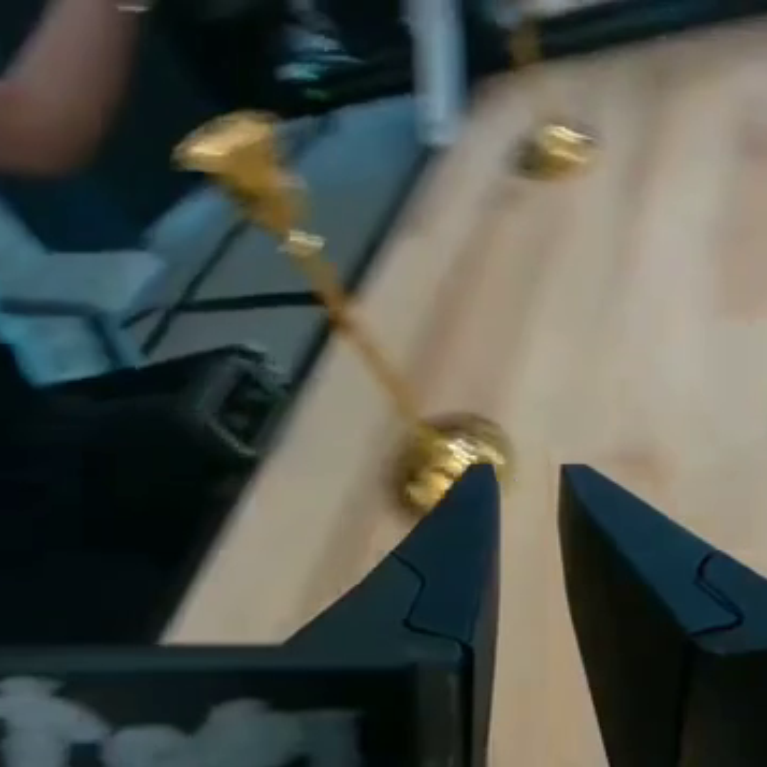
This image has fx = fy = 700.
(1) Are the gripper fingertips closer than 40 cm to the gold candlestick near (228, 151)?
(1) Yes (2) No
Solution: (1) Yes
